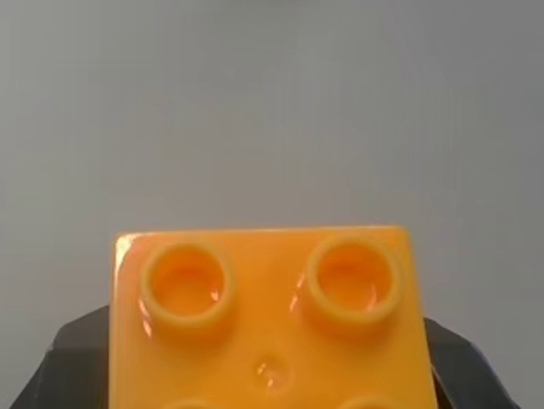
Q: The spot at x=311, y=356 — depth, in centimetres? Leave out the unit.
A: 7.2
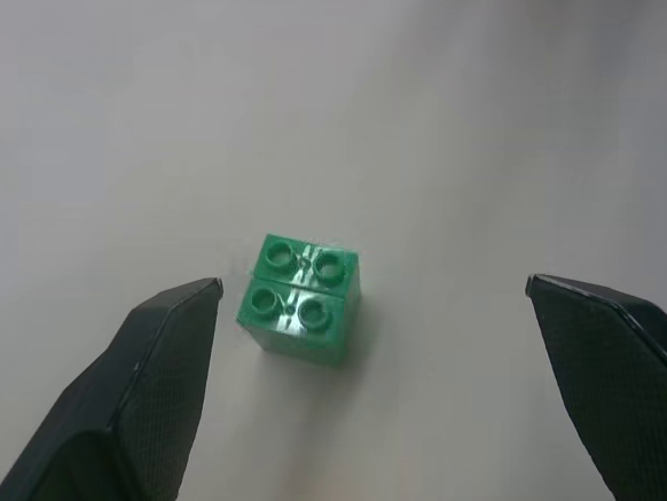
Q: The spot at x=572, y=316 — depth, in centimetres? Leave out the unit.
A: 8.5
